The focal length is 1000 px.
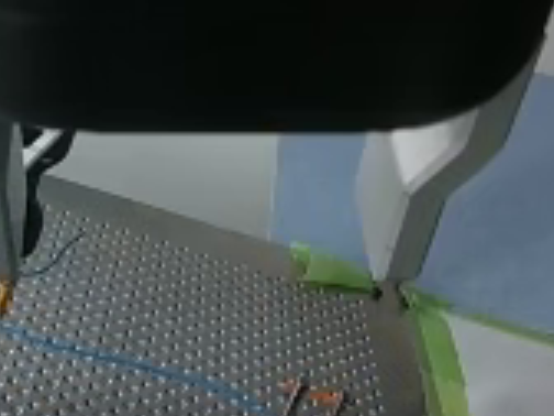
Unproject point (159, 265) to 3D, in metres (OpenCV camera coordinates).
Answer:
(-0.108, 0.054, 0.931)

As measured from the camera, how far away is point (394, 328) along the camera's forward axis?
3.234 ft

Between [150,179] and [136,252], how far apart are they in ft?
1.655

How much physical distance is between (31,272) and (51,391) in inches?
5.91

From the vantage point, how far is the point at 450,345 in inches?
39.47

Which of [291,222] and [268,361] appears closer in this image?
[268,361]

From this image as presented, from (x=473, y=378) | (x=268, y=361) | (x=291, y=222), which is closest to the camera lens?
(x=268, y=361)

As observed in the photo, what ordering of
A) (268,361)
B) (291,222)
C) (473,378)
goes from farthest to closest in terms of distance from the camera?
(291,222) > (473,378) > (268,361)

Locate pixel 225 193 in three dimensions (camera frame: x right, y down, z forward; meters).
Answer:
(-0.072, -0.021, 1.435)

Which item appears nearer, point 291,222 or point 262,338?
point 262,338

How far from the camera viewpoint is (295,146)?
1199 mm

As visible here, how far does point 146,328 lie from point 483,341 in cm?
36.7

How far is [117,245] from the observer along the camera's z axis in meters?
0.934

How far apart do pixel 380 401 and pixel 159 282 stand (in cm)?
21.7

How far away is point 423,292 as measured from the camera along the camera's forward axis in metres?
1.090

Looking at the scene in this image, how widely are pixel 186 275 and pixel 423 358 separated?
233 millimetres

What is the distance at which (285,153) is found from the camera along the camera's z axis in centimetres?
118.9

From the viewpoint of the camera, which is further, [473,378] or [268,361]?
[473,378]

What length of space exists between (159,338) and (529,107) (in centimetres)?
74.8

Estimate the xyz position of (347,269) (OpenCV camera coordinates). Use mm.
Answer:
(71, 62, 1044)

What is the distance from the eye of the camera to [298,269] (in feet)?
3.348

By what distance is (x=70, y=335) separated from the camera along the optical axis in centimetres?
79.2

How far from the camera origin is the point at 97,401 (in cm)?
73.6
